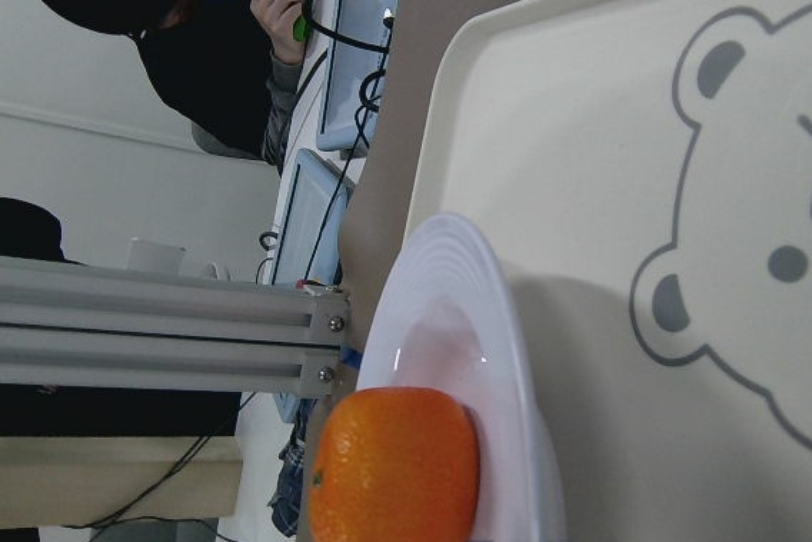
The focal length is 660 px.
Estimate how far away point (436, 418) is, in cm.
19.8
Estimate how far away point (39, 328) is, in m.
0.354
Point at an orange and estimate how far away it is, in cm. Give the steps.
Pixel: (395, 475)
Edges: (312, 477), (478, 477)
Span in the image = 478 - 312 = 166 px
Actual span ≈ 5.1 cm
Depth = focal length × actual span / span in the image = 660 × 5.1 / 166 = 20.3 cm
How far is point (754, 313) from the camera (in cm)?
17.6
